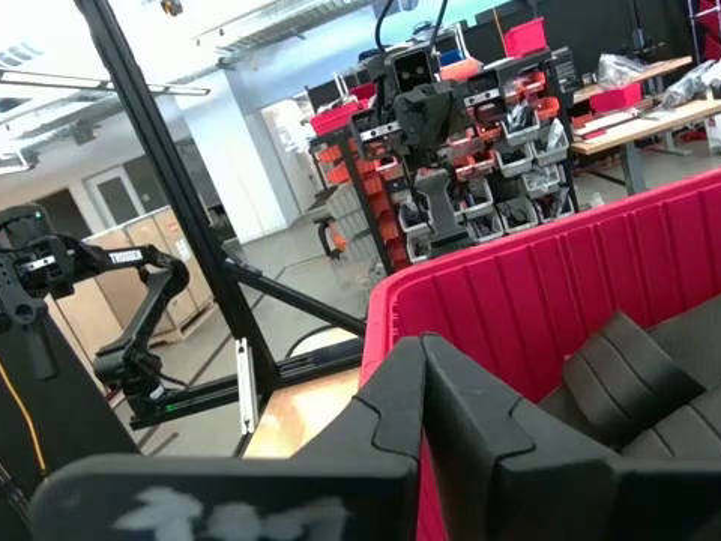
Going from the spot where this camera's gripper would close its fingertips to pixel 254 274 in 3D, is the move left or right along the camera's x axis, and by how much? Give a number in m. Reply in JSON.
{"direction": "left", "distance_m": 0.179}

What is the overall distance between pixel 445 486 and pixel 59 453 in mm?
2783

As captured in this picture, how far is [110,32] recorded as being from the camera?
674mm

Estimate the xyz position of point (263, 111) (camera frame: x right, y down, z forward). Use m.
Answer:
(-1.045, -1.713, 5.314)

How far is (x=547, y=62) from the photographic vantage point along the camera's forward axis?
2241mm

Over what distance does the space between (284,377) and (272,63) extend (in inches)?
198.32

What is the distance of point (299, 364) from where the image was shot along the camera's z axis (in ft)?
2.770

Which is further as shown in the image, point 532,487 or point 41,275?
point 41,275

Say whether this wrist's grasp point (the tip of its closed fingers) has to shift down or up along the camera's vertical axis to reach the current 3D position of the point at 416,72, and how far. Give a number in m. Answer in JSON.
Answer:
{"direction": "up", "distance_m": 0.255}

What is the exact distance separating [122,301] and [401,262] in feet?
7.542

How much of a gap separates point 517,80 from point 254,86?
3734 mm

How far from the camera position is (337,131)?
2.619 meters

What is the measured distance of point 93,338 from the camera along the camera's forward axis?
337.8 centimetres

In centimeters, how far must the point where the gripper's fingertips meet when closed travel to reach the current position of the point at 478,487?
4.5

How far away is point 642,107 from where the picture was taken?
252.1 centimetres

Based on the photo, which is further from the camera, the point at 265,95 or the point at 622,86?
the point at 265,95

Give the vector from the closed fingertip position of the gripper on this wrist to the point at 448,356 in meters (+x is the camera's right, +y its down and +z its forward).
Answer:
(0.003, -0.003, -0.018)

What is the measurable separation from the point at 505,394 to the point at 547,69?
8.288ft

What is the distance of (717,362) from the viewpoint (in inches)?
13.87

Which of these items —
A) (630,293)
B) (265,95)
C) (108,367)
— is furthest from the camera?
(265,95)

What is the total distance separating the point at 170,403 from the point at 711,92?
104.11 inches

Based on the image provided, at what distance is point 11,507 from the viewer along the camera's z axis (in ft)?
6.857

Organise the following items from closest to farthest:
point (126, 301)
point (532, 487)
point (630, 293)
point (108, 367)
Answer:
point (532, 487) → point (630, 293) → point (108, 367) → point (126, 301)

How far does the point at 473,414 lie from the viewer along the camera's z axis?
69 mm

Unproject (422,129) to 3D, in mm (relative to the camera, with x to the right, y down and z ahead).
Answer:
(70, -158, 549)

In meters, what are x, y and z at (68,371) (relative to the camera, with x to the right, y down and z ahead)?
(-1.464, 0.508, 2.458)
